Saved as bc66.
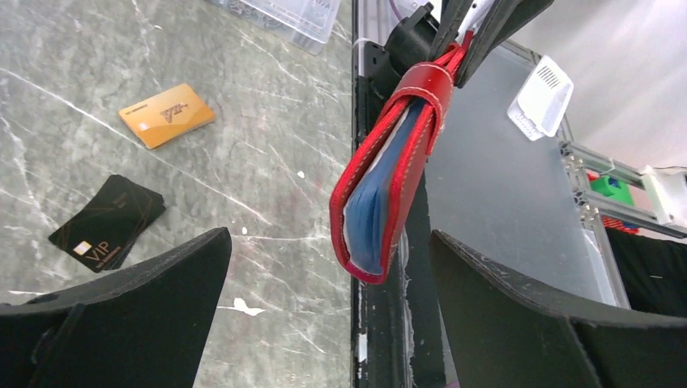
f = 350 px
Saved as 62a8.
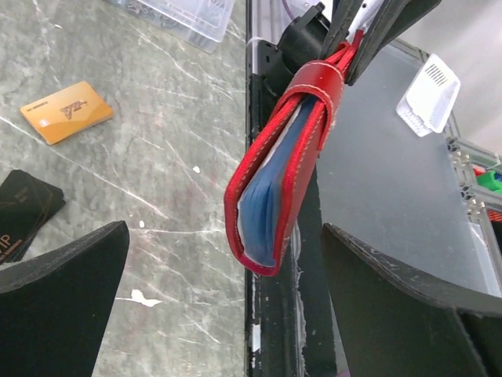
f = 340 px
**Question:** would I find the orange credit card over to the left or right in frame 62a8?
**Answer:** left

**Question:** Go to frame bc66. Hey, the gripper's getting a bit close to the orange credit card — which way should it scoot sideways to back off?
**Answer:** right

